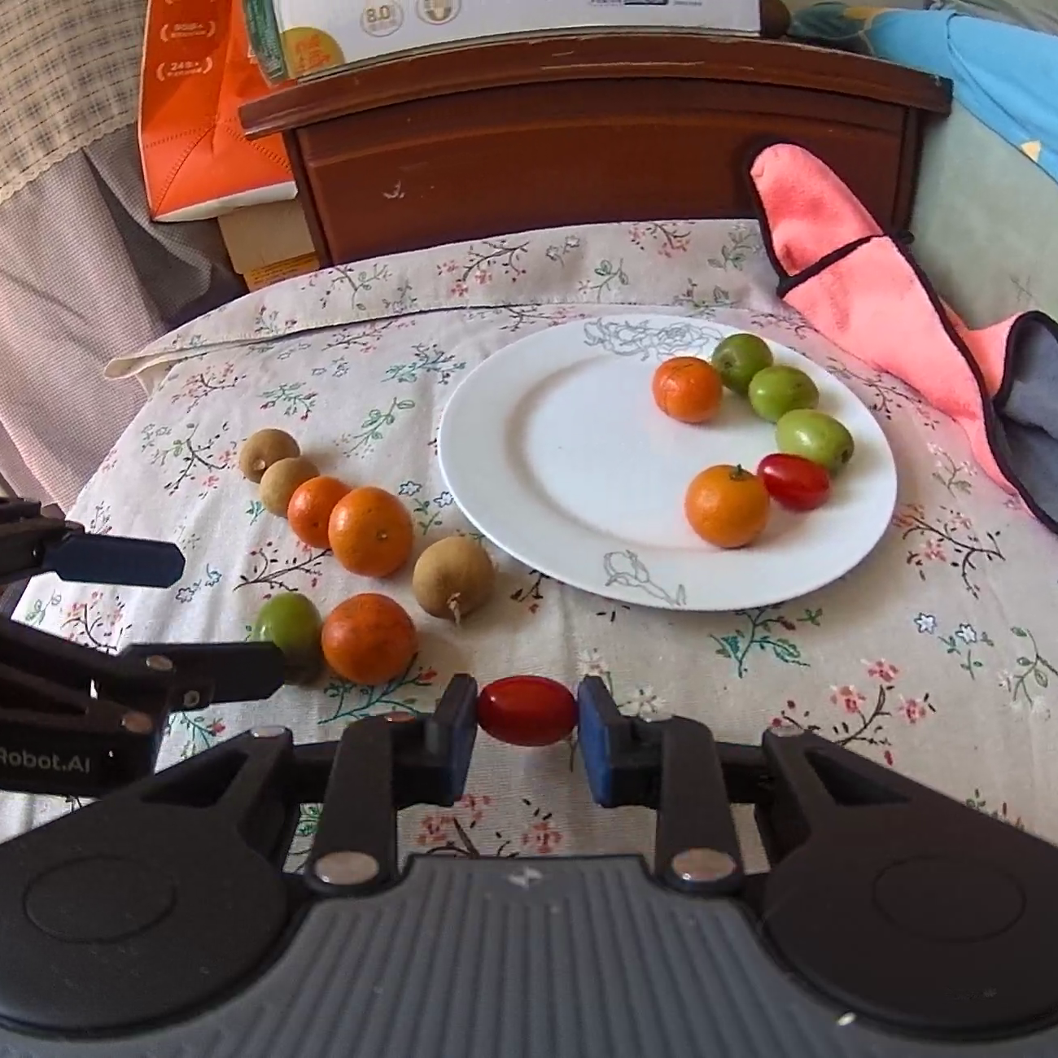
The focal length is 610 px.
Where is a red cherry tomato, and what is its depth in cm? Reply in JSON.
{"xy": [521, 710], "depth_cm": 13.1}
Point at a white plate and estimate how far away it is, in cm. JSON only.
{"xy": [561, 456], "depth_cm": 26.3}
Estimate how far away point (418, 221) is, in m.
0.385
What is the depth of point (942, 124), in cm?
27.2
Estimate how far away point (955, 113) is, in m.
0.252
